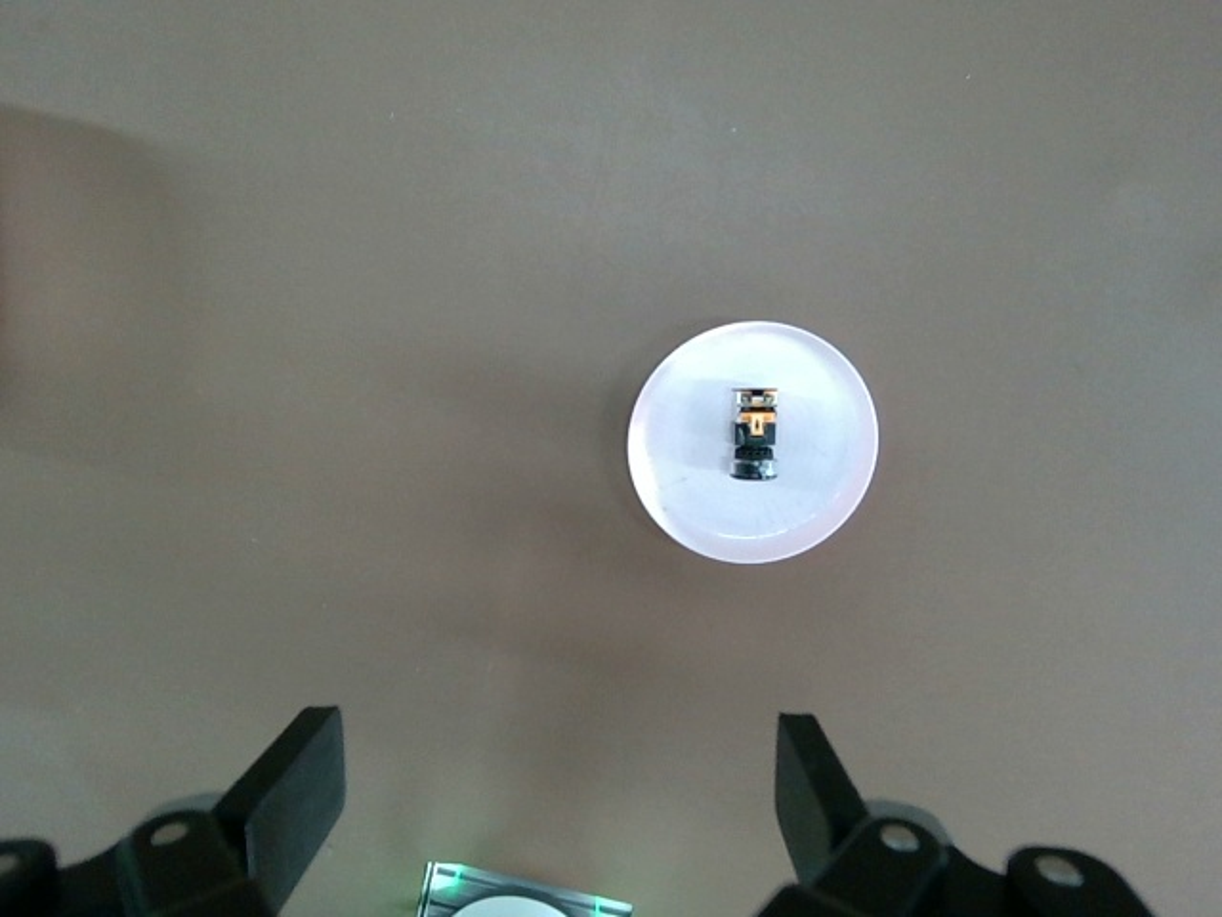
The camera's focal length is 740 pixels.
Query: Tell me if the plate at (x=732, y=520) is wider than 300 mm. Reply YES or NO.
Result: NO
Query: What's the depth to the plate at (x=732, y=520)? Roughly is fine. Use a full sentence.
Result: From the lens, the plate at (x=732, y=520) is about 58 cm away.
